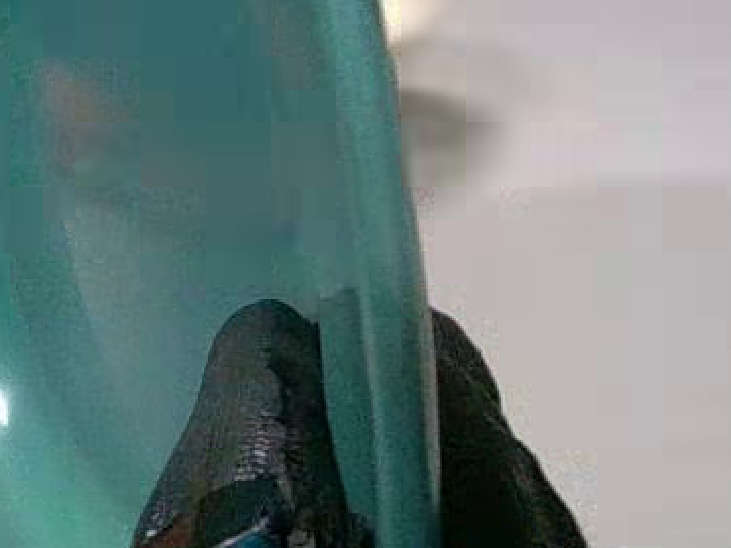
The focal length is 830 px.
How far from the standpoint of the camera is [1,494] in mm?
193

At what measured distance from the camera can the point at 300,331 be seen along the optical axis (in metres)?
0.081

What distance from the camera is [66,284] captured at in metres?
0.184

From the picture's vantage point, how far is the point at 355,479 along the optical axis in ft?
0.213

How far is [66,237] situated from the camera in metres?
0.179

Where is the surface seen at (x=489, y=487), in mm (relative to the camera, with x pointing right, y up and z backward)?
(10, -17, -66)

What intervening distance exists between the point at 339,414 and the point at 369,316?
0.017 metres

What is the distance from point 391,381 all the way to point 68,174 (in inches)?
5.26

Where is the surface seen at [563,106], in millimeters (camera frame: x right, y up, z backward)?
(99, 85, -435)

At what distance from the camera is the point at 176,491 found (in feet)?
0.209

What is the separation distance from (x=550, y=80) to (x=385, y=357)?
430 millimetres

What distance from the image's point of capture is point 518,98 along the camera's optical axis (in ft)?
1.471

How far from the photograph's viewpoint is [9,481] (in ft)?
0.637

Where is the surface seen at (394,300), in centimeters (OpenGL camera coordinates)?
(0.2, -0.2, -5.6)

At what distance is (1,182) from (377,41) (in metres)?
0.162

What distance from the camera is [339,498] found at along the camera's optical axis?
0.064 meters
